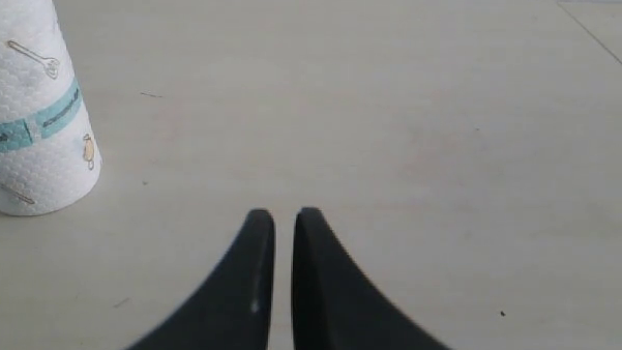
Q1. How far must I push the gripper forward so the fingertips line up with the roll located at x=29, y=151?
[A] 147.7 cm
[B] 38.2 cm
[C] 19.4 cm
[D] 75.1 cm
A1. [C]

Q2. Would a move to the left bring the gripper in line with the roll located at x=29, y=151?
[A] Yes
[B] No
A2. [A]

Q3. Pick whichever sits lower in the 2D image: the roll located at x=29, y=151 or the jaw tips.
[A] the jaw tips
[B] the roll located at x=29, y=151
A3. [A]

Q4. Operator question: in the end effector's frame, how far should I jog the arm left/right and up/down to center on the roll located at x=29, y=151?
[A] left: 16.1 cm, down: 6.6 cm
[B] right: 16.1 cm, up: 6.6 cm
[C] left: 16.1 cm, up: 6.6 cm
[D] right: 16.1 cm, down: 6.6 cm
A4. [A]

